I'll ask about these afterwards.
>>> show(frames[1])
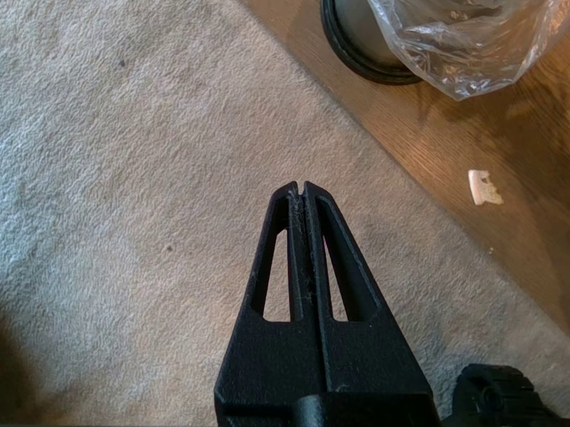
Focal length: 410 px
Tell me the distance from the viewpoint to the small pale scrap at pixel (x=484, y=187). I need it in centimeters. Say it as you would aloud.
Sixty-three centimetres.
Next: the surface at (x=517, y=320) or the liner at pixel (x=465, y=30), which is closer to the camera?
The liner at pixel (x=465, y=30).
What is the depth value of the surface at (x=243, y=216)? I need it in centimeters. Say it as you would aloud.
Sixty-one centimetres.
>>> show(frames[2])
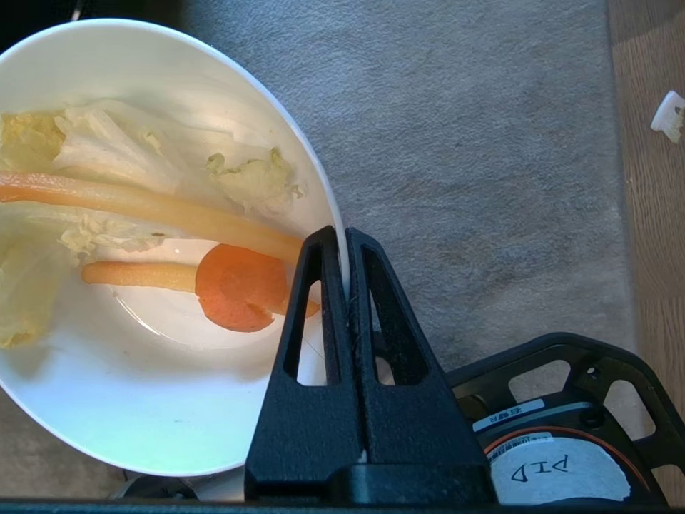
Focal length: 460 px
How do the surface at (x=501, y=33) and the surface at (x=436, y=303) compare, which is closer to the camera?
The surface at (x=501, y=33).
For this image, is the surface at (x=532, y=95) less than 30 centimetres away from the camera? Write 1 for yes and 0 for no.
0
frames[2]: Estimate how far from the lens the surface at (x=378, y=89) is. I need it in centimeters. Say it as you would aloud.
Seventy-two centimetres.
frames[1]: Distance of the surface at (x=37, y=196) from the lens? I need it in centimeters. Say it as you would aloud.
Fifty-nine centimetres.
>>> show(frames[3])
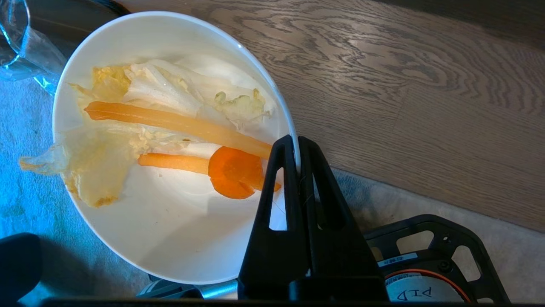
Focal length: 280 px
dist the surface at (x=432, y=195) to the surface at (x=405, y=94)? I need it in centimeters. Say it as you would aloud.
Twenty-eight centimetres.
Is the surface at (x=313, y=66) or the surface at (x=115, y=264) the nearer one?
The surface at (x=313, y=66).
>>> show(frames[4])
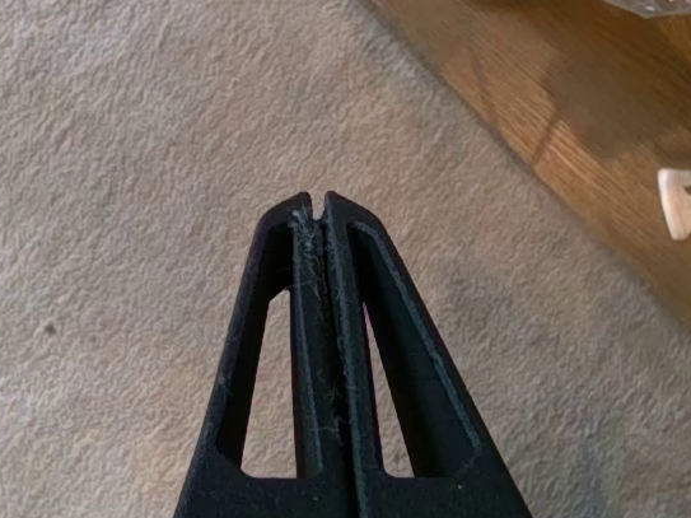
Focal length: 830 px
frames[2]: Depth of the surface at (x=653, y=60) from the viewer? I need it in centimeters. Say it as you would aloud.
Sixty-six centimetres.
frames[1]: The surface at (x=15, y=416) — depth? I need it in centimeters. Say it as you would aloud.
Sixty centimetres.
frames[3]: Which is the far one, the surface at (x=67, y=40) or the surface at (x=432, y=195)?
The surface at (x=432, y=195).
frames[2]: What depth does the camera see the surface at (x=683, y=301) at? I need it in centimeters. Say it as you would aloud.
Seventy-two centimetres.
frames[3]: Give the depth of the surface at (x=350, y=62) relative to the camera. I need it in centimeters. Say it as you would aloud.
Sixty-eight centimetres.
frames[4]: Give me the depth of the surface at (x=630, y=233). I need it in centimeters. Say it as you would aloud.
Sixty-five centimetres.
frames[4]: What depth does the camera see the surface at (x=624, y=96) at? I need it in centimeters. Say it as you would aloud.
Sixty-four centimetres.
